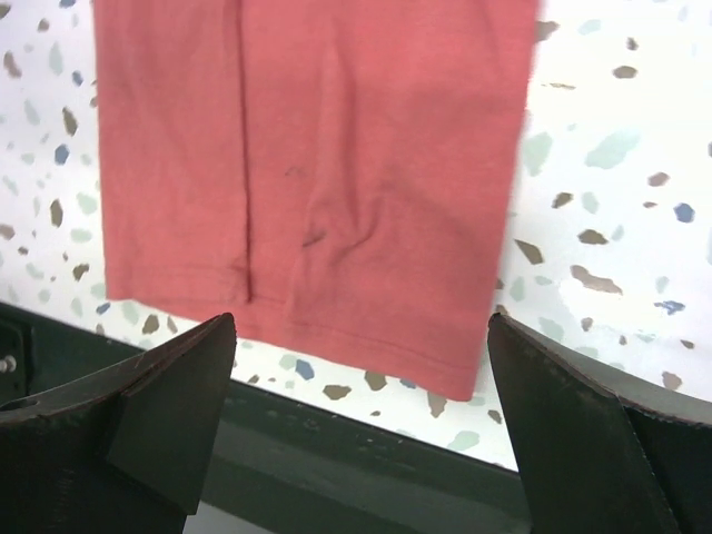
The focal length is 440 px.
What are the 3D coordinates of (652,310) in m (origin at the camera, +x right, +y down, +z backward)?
(0.149, 0.019, -0.224)

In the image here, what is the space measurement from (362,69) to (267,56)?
6.0cm

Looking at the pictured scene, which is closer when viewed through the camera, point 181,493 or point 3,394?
point 181,493

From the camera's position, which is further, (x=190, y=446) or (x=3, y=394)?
(x=3, y=394)

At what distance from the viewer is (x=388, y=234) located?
10.13 inches

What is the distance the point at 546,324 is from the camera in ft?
0.792

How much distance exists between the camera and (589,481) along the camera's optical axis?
0.084 meters

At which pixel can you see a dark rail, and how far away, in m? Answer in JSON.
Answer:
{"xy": [335, 480], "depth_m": 0.302}

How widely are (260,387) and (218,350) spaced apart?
0.189 metres

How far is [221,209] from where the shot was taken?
0.288 metres

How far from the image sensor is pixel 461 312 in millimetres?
253

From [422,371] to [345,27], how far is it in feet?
0.659

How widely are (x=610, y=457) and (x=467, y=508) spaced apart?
9.15 inches

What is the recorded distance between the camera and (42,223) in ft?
1.118

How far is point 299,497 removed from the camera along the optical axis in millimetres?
313

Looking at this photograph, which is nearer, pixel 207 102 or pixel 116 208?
pixel 207 102

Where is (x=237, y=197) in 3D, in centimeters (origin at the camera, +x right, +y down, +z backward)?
(-8.2, -4.9, -28.2)

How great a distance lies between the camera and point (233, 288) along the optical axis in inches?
11.56
